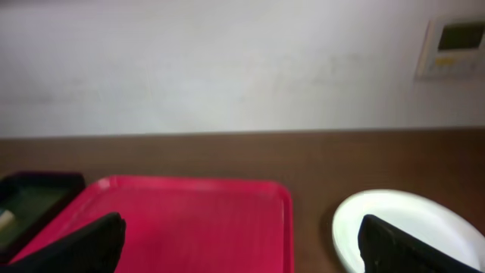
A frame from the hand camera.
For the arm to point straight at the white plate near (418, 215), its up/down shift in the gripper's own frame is 19.8 cm down.
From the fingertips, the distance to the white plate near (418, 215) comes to 40.5 cm.
